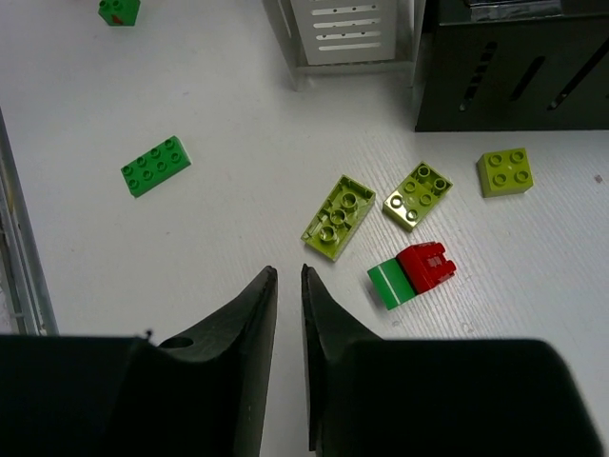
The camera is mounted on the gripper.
Checking: how far is the surface at (x=491, y=220) from my camera right now?
30.1 cm
Could you estimate how far the surface at (x=192, y=165) is from the camera?
36.1 cm
For my depth test, please say which of the surface at (x=62, y=27) and the surface at (x=588, y=125) is the farther object.
the surface at (x=62, y=27)
What distance separates the surface at (x=411, y=142) from the camera?
32.6 cm
Can you tell how far the surface at (x=101, y=132) is from the camera?
38.8 cm
